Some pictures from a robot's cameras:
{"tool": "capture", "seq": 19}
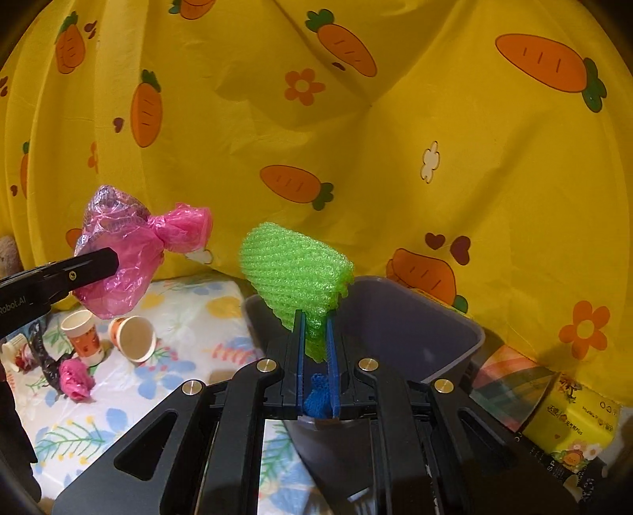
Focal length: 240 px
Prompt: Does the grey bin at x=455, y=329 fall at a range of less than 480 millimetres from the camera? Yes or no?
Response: yes

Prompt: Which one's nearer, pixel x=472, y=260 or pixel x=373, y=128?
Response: pixel x=472, y=260

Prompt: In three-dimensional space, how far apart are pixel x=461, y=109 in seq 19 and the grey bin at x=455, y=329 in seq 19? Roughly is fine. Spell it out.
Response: three hundred eight millimetres

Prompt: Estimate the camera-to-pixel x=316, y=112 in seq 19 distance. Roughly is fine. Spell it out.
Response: four hundred forty-seven millimetres

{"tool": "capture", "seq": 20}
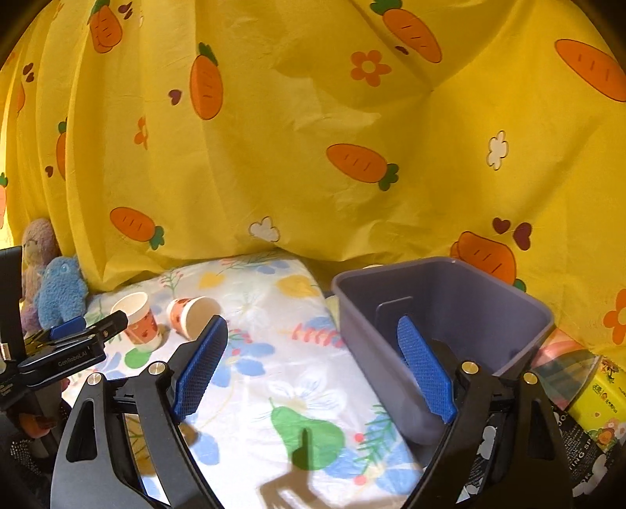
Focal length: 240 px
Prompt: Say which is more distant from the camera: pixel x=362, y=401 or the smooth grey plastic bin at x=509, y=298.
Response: the smooth grey plastic bin at x=509, y=298

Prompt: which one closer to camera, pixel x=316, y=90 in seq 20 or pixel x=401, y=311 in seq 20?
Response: pixel x=401, y=311 in seq 20

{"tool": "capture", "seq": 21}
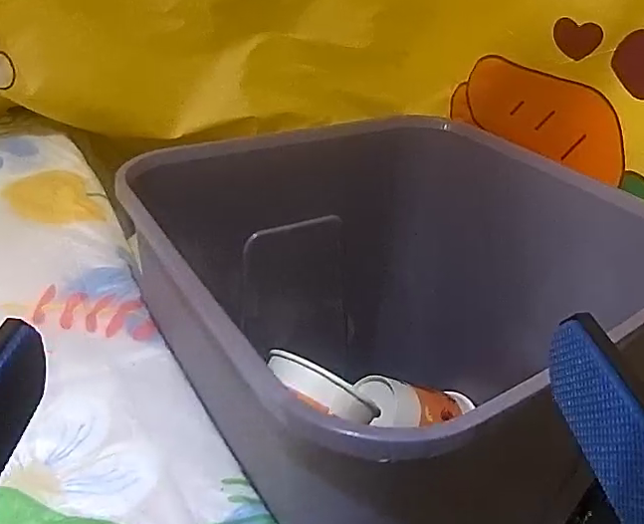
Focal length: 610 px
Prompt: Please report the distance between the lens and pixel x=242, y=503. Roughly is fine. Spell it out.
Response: two hundred twenty-six millimetres

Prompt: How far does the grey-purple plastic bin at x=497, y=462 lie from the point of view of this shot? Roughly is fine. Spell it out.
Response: one hundred ninety-six millimetres

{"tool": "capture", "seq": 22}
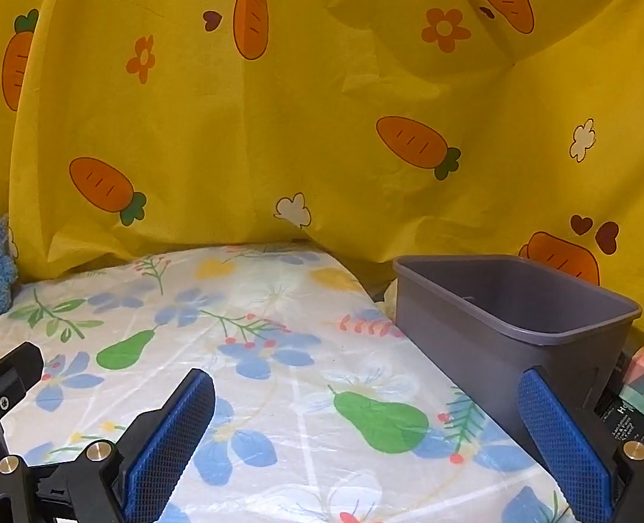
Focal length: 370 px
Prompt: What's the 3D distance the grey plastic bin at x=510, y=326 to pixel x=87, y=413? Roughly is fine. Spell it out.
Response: three hundred sixty-six millimetres

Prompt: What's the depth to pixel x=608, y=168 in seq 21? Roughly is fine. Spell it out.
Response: four hundred twenty-nine millimetres

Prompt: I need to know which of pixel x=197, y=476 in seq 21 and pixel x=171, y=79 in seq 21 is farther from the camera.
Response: pixel x=171, y=79 in seq 21

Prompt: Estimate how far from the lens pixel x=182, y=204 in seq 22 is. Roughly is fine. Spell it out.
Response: five hundred sixty-seven millimetres

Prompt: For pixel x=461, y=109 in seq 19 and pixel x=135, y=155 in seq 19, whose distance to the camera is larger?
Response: pixel x=135, y=155 in seq 19

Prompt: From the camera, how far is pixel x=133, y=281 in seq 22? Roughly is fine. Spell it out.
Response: five hundred twenty-one millimetres

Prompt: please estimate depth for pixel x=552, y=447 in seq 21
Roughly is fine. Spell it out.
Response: two hundred twenty-five millimetres

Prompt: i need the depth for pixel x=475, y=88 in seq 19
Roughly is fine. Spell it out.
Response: two hundred twenty-four millimetres

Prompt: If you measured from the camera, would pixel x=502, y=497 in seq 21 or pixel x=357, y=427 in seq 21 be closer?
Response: pixel x=357, y=427 in seq 21

